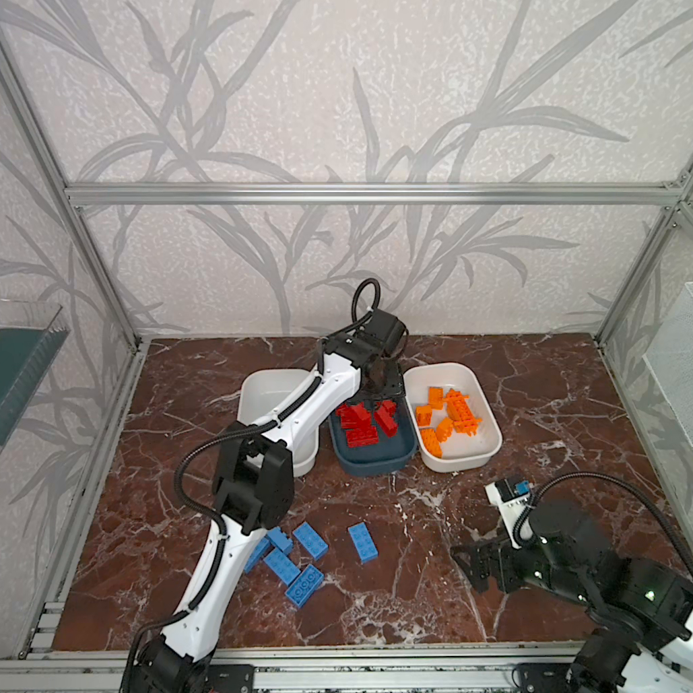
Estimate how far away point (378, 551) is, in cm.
88.5
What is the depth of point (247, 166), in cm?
94.0
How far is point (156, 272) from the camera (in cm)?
112.2
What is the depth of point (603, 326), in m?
1.24
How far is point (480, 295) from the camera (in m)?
1.19
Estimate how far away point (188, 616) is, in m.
0.64
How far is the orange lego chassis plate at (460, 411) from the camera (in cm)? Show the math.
Endpoints: (448, 388), (473, 434)
Real size: about 11.2 cm
Size in the image = sqrt((473 - 448)^2 + (434 - 388)^2) = 52 px
Focal length: about 500 px
Depth = focal length * real size / size in the image = 500 * 11.2 / 52 = 107.7 cm
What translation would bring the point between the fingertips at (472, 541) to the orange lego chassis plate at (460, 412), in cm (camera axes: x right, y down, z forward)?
4.4, -18.0, 27.8
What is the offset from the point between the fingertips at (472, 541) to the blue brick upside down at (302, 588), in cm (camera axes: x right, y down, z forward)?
-26.7, 10.4, 7.7
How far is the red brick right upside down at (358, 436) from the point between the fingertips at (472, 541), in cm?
33.9
